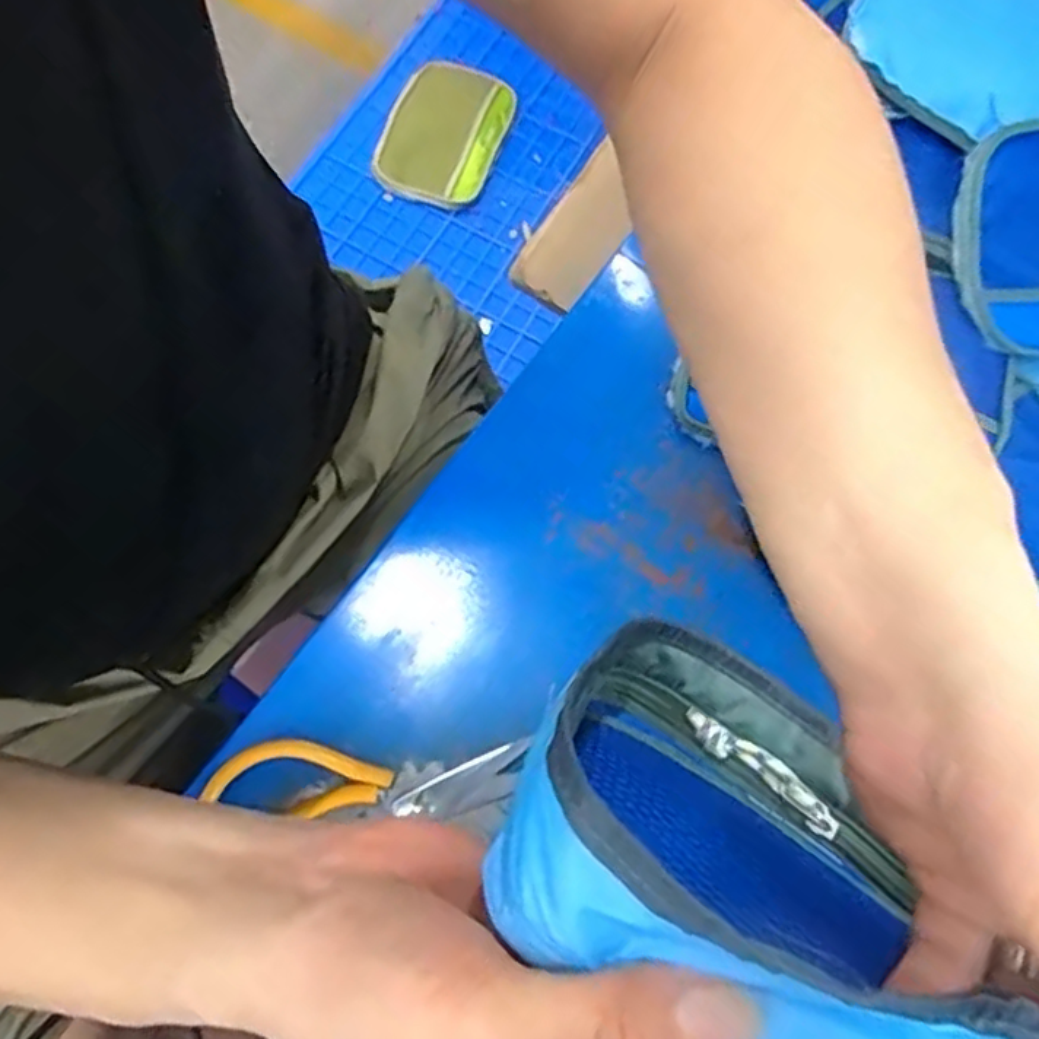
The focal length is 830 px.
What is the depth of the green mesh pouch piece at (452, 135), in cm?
101.1
